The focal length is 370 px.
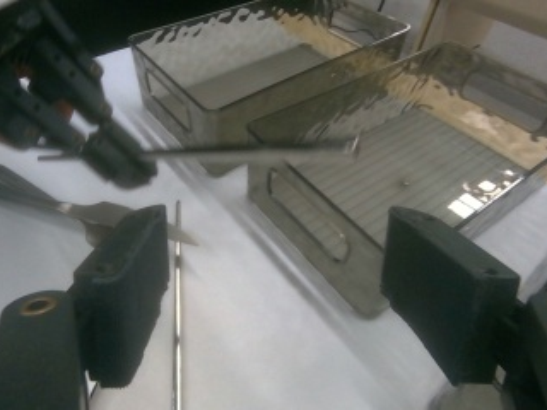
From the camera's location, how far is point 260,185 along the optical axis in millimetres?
302

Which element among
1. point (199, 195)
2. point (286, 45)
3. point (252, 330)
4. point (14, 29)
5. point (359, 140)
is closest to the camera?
point (14, 29)

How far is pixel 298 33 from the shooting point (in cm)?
51.2

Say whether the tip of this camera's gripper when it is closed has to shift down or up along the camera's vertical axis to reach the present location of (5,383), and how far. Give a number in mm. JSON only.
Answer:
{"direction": "down", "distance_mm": 17}

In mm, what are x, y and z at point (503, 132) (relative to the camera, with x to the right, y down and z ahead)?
(231, -73, 394)

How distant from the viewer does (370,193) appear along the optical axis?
346 mm

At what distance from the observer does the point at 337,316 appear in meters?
0.268

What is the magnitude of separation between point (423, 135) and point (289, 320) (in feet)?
0.844

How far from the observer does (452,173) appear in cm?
37.2

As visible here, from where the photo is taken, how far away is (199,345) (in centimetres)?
24.5

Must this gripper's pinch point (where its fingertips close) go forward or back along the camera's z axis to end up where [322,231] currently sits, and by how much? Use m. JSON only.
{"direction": "forward", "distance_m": 0.148}

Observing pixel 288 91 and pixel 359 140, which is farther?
pixel 359 140

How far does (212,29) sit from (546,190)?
0.375 meters

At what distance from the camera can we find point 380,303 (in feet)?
0.816

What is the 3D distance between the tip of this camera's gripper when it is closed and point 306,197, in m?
0.141

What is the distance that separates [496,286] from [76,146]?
19.5 cm

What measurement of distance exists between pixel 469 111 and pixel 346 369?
0.309 meters

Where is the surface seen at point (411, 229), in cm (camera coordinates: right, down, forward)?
(3.2, 0.6, 9.1)

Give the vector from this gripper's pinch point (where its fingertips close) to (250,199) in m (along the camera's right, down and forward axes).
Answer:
(-0.020, -0.012, 0.220)

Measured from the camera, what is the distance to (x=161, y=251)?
0.093 m

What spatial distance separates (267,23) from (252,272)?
0.330m

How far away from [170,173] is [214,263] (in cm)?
10.9

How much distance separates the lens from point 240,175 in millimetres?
352

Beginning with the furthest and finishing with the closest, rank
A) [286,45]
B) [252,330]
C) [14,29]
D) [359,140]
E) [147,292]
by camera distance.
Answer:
[286,45] → [359,140] → [252,330] → [14,29] → [147,292]

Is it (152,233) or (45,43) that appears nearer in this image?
(152,233)

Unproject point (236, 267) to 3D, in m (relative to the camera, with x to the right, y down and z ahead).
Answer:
(-0.029, 0.048, 0.287)
